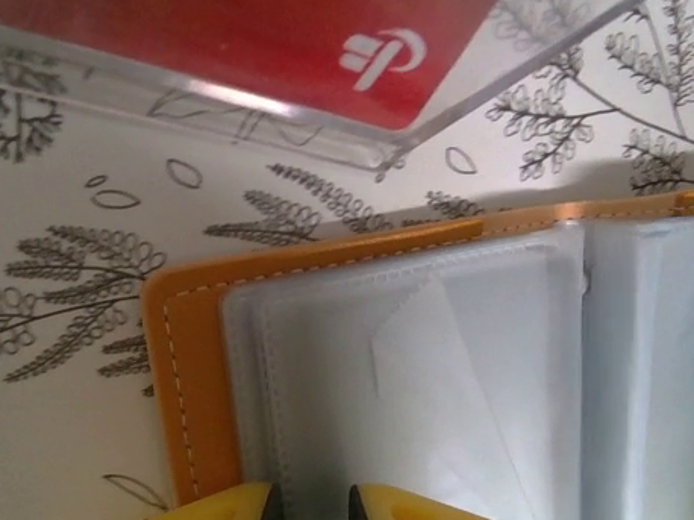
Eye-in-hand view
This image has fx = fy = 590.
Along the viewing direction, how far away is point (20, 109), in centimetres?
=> Around 7.4 centimetres.
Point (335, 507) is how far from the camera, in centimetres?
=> Approximately 9.6 centimetres.
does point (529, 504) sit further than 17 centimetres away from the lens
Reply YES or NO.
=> NO
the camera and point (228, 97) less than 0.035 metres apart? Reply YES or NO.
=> NO
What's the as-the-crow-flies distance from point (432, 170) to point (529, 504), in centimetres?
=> About 6.7 centimetres, straight-line.
